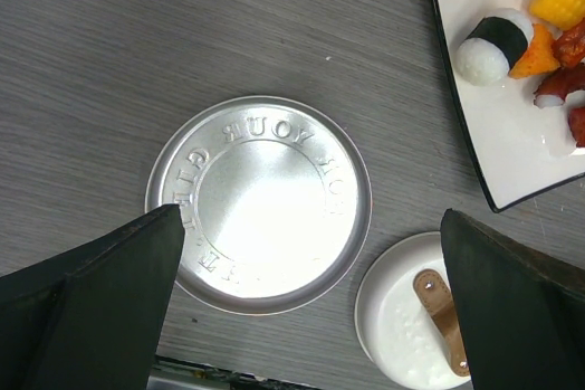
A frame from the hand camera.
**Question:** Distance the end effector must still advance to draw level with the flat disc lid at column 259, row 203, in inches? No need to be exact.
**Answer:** 3 inches

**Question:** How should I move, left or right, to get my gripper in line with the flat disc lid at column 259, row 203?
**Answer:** left

